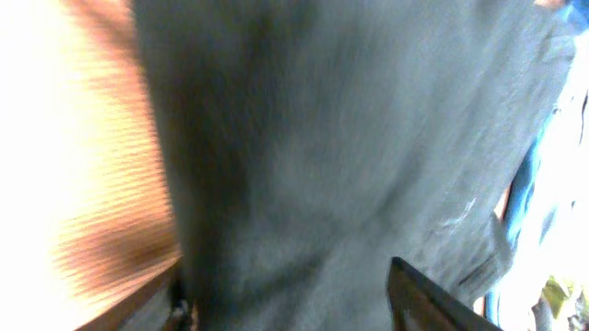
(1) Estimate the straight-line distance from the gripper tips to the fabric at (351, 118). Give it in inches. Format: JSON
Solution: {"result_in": 2.9}
